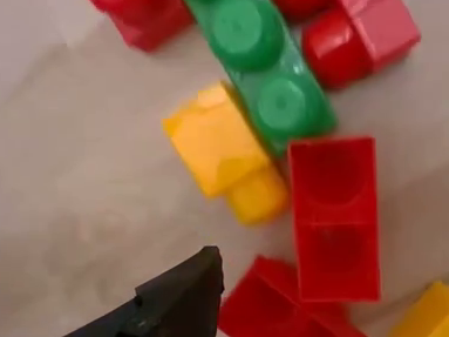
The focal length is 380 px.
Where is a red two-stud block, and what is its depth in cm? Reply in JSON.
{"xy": [332, 217], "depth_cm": 14.6}
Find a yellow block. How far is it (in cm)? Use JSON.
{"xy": [223, 153], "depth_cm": 15.3}
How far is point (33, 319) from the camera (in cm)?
22.1
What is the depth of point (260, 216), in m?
0.164
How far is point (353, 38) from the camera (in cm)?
13.9
